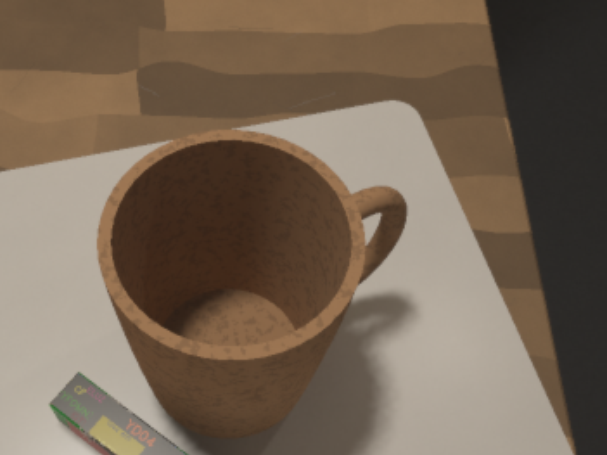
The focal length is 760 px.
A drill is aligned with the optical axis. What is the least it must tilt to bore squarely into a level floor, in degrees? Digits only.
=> 33
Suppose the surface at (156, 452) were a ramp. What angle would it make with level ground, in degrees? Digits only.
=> 0
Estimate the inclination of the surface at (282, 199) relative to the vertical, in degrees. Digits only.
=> 3
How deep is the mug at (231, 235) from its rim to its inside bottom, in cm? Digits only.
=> 10
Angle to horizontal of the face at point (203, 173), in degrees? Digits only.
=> 88
